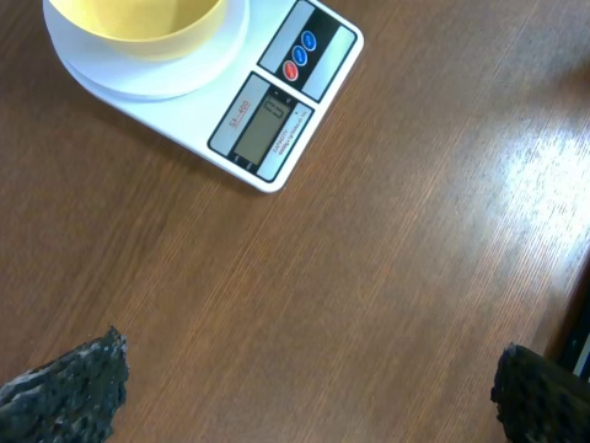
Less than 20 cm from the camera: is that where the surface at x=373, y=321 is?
No
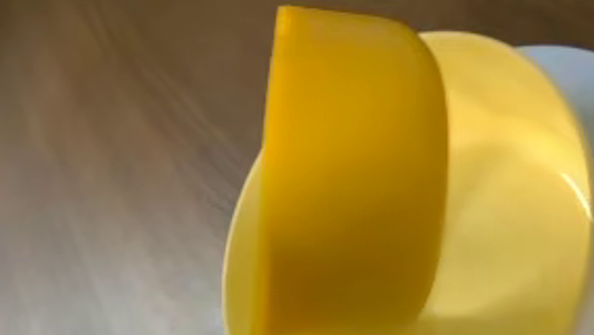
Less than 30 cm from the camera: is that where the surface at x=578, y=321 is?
Yes
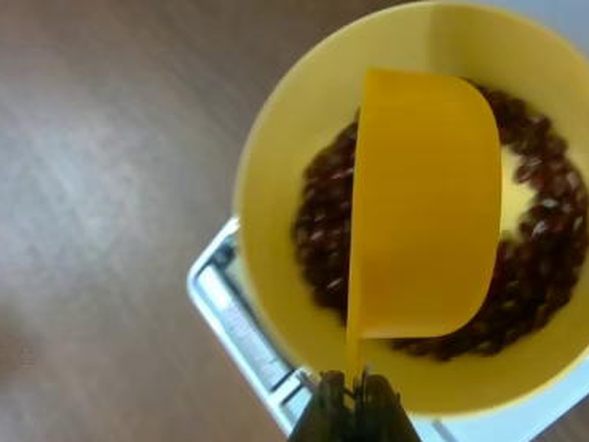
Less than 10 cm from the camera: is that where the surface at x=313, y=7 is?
No
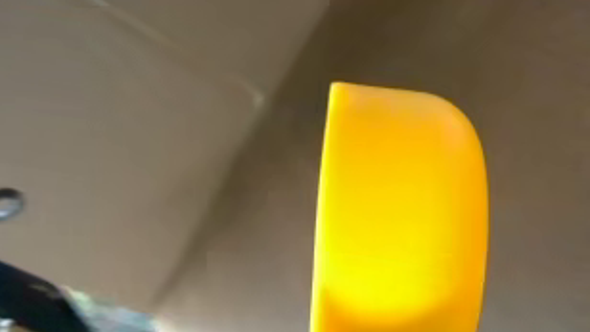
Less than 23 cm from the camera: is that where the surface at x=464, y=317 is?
Yes
